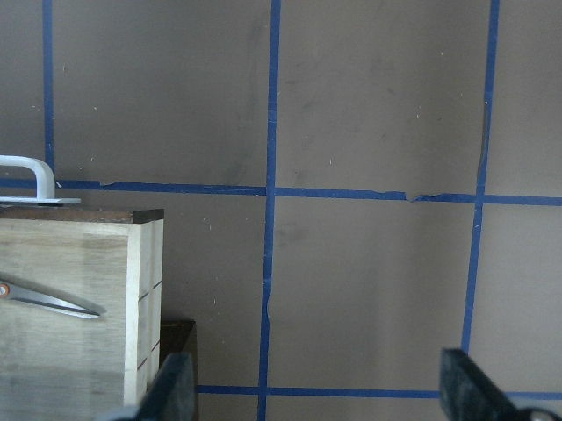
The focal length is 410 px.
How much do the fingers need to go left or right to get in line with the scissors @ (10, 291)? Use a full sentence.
Measured sideways from the fingers, the position of the scissors @ (10, 291) is 9.5 in left.
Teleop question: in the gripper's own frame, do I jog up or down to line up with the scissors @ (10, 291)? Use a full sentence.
In the gripper's frame, the vertical direction toward the scissors @ (10, 291) is down.
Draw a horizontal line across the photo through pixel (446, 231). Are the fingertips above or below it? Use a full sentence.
The fingertips appear below pixel (446, 231) in the photo.
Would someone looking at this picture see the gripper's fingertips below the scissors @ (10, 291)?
Yes.
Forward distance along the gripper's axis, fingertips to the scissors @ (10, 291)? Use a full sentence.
Along the tool axis, the scissors @ (10, 291) sit beyond the tool tip by 7.1 in.
